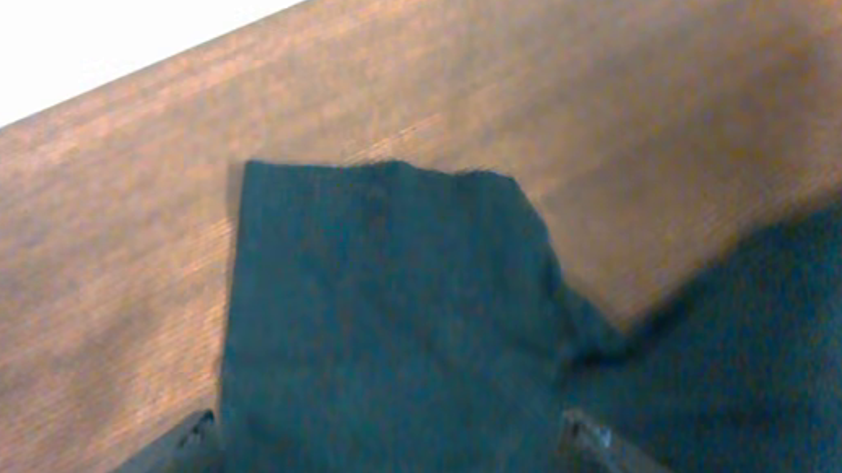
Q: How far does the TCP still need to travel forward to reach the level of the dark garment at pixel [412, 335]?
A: 105 mm
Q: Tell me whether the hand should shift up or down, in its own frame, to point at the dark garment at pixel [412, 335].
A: down
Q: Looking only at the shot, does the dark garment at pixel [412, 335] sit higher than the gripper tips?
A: yes
